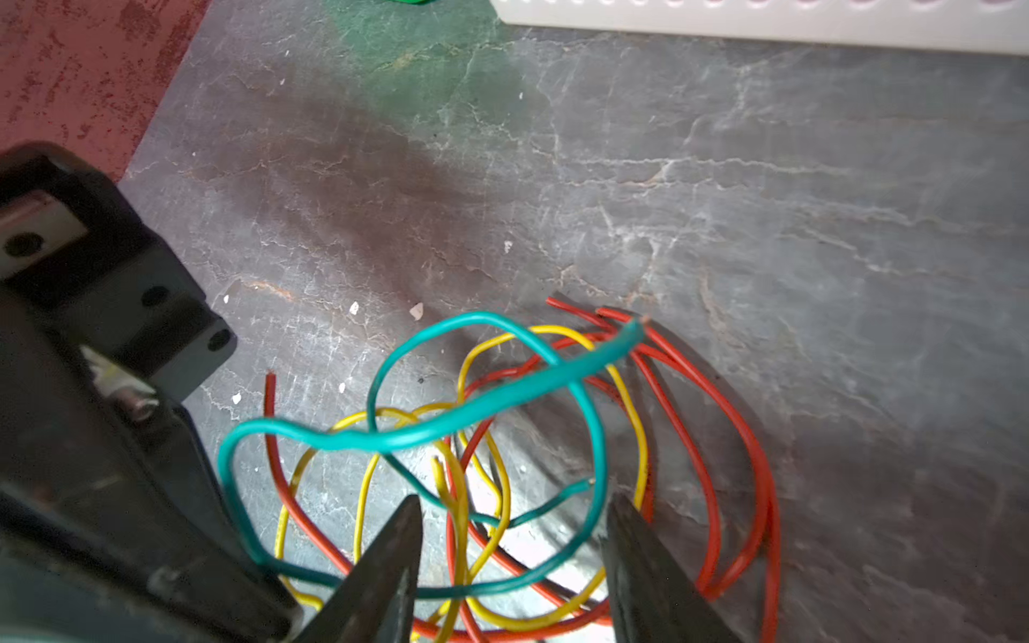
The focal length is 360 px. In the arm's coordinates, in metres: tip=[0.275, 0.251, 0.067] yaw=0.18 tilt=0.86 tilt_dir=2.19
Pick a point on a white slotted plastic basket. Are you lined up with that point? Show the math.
White slotted plastic basket: pixel (898, 30)
Going straight down, the gripper lands at: (571, 492)
Gap right in the image ≈ 0.120 m
Gap up in the image ≈ 0.138 m
Image right, in the arm's axes = (cos(yaw), sin(yaw)) = (cos(0.18), sin(0.18)) = (0.984, 0.179)
Image up, in the arm's axes = (-sin(yaw), cos(yaw)) = (-0.179, 0.984)
Move = gap right × image right + gap up × image up = 0.120 × (0.984, 0.179) + 0.138 × (-0.179, 0.984) = (0.093, 0.157) m
Goal = tip + move = (0.275, 0.251) + (0.093, 0.157) = (0.368, 0.408) m
Distance to move = √(0.093² + 0.157²) = 0.182 m
Lined up (within 0.02 m)? 0.182 ≥ 0.02, so no
